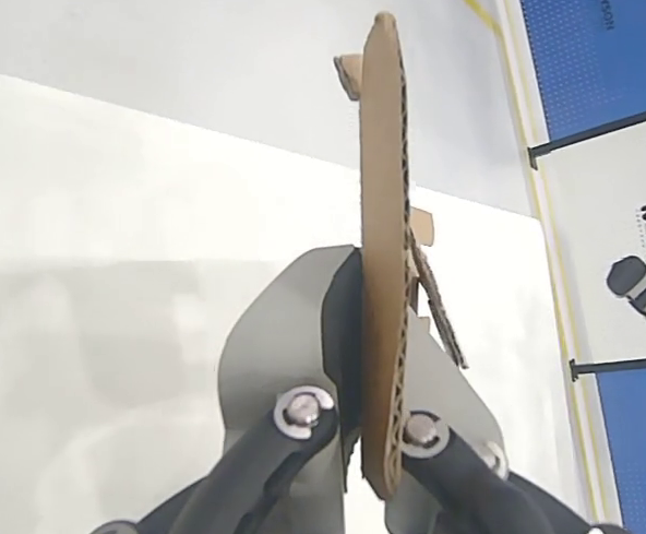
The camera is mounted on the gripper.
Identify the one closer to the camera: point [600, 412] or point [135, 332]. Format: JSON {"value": "point [135, 332]"}
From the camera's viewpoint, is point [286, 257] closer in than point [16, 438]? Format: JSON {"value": false}
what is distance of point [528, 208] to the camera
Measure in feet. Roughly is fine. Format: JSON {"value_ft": 10}
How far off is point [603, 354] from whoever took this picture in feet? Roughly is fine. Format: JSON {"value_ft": 10}
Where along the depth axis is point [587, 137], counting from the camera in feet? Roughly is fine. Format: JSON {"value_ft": 10}
